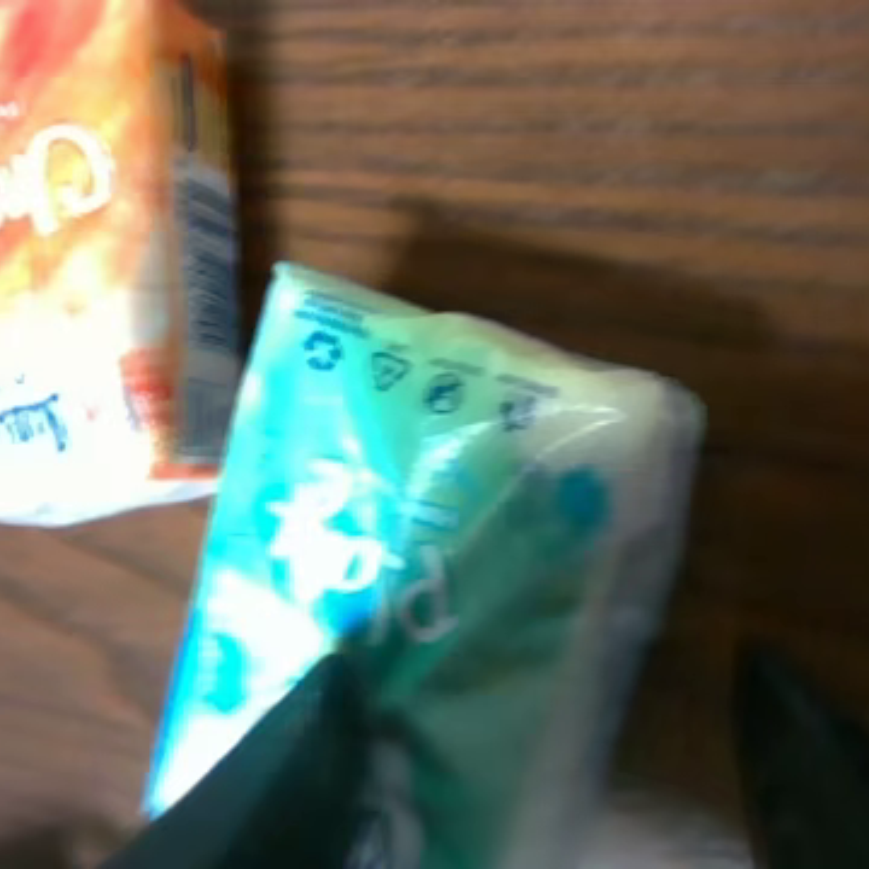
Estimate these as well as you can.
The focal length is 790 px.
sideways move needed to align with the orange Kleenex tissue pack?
0.064 m to the left.
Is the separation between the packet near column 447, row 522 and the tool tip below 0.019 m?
No.
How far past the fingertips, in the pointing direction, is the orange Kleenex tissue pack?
Around 0.033 m.
